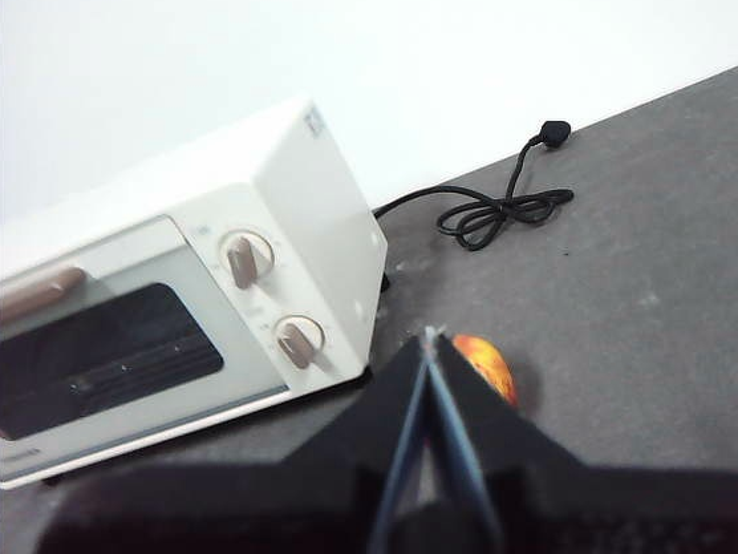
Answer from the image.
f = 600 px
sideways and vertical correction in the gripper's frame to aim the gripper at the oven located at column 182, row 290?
17.5 centimeters left, 11.9 centimeters down.

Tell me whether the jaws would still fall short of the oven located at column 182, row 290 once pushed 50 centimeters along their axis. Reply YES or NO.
NO.

